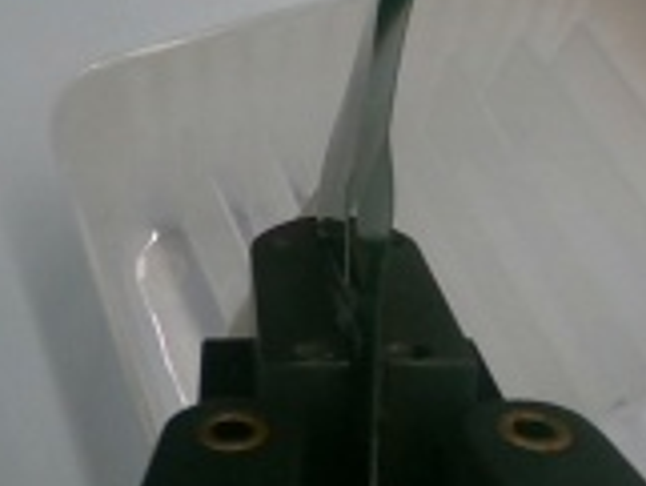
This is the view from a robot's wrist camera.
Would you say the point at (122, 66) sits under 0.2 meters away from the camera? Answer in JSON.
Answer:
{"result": false}
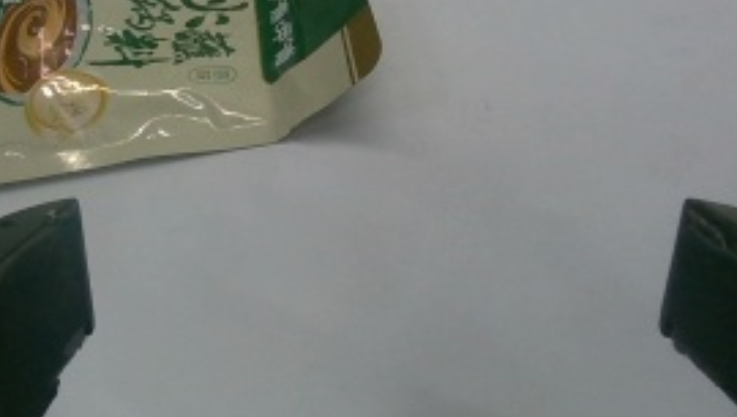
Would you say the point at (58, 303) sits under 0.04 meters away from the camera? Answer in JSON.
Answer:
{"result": false}
